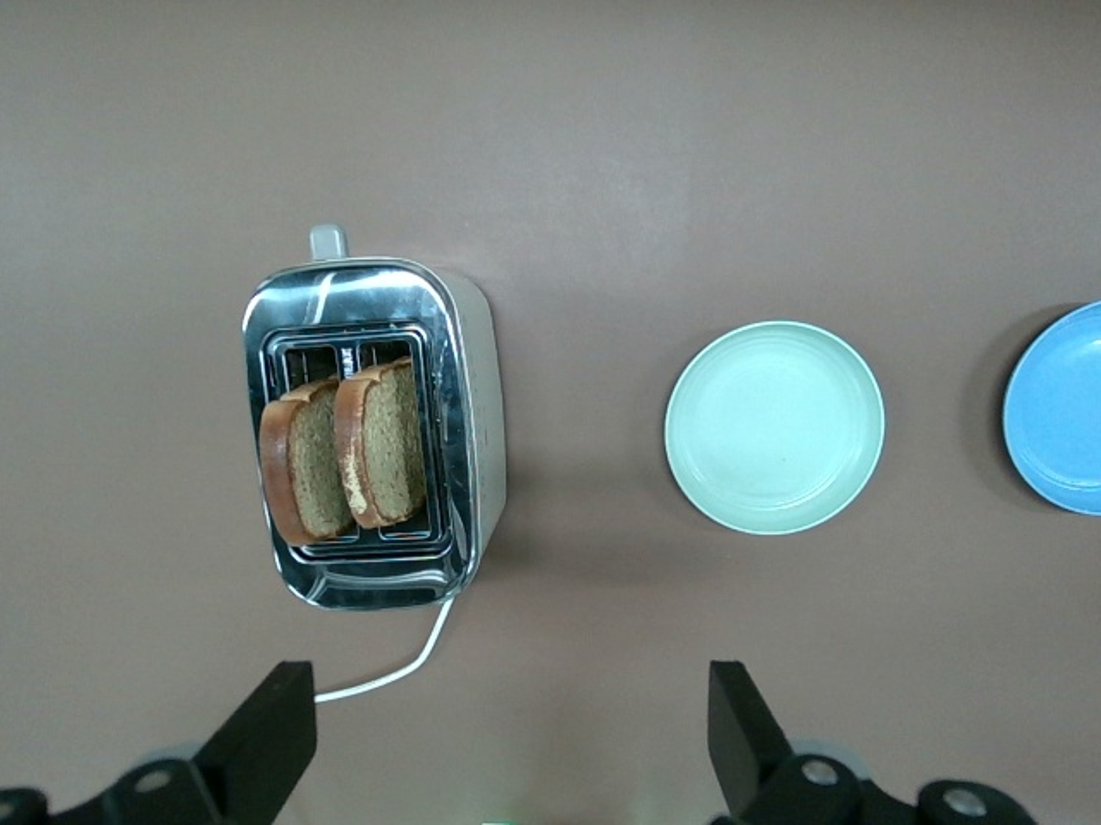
With the camera held level facing north, which way from centre lies the toaster @ (331, 317), east or west? Answer in JSON.
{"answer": "west"}
Of the two upright gridlines in a rule-of-thirds overlay, which one, left or right, is closer to the plate @ (775, 416)? Answer in JSON.
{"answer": "right"}
